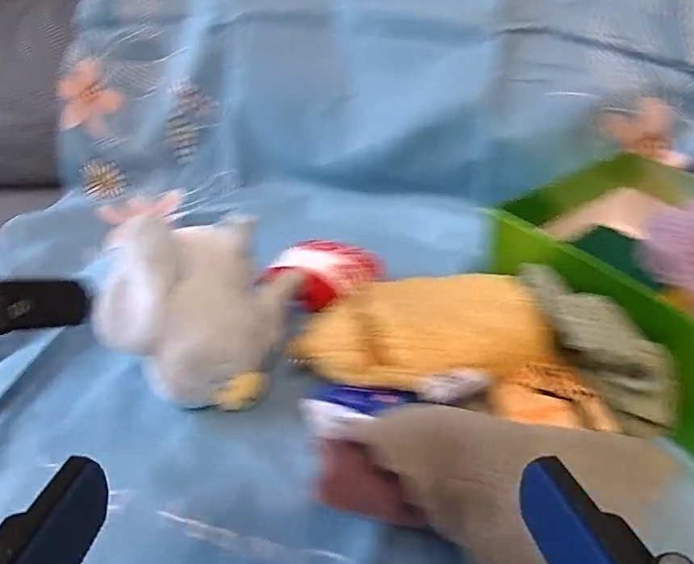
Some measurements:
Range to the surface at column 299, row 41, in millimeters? 440 mm.
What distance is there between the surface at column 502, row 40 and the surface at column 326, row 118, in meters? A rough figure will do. 0.18 m.
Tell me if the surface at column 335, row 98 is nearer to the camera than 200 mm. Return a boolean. False
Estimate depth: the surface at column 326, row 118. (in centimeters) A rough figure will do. 46 cm.
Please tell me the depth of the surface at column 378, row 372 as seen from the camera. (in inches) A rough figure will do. 8 in.
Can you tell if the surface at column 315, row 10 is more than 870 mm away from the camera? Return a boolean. False
